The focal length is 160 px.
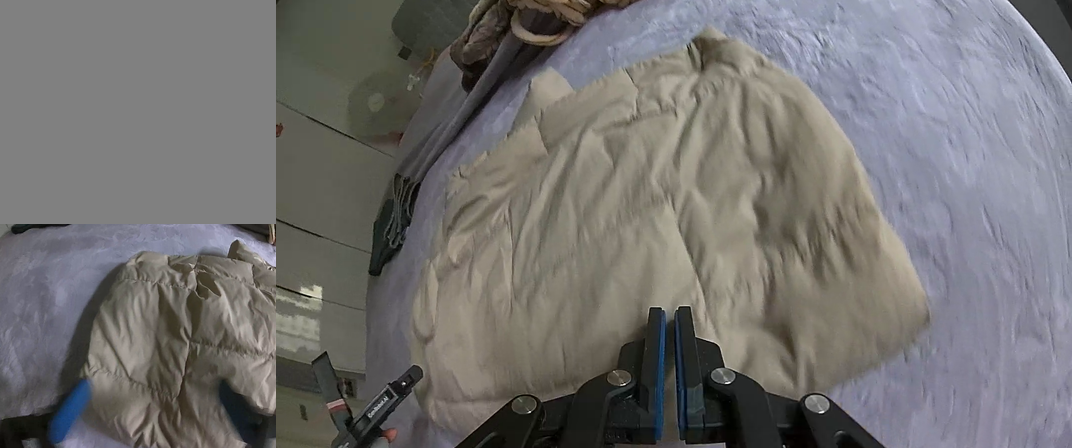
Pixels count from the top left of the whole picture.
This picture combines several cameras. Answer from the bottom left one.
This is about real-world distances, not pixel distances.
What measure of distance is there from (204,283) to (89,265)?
7.57 inches

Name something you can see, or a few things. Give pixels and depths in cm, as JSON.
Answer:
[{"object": "beige puffer jacket", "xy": [201, 325], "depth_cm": 14.3}, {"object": "lavender bed cover", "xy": [24, 313], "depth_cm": 21.3}]

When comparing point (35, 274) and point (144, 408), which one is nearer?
point (144, 408)

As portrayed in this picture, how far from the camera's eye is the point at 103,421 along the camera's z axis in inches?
5.54

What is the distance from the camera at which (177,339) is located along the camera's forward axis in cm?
15.0

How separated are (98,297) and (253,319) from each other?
0.20 metres

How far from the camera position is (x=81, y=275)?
0.23 m

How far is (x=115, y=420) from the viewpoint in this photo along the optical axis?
5.44 inches

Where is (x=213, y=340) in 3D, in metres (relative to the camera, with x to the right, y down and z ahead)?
(0.072, 0.005, 0.137)

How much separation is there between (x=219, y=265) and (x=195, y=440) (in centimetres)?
21.6

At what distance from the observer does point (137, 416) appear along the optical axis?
0.448 ft

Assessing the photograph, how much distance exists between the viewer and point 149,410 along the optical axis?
0.450 feet

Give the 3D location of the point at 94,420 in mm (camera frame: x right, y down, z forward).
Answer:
(-50, 92, 148)

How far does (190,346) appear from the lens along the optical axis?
14.5 cm

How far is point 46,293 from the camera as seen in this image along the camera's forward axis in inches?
8.80

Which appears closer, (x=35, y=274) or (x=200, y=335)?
(x=200, y=335)

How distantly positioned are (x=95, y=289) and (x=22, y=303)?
0.15 m
